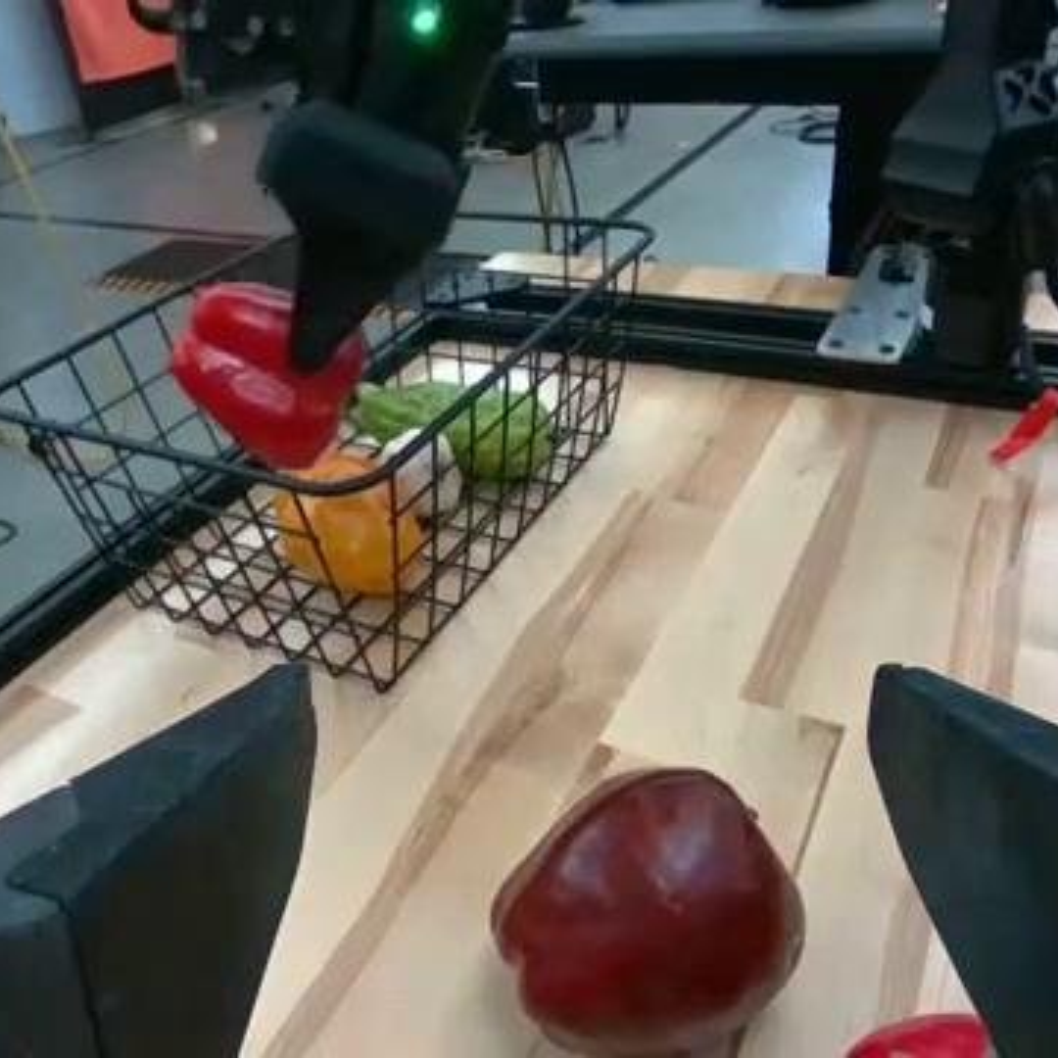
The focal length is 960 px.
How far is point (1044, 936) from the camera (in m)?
0.077
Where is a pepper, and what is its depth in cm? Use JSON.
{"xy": [277, 407], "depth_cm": 38.1}
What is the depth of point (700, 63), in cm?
87.2
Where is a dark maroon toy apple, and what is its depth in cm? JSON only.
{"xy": [650, 906], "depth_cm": 24.8}
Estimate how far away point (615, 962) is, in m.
0.248
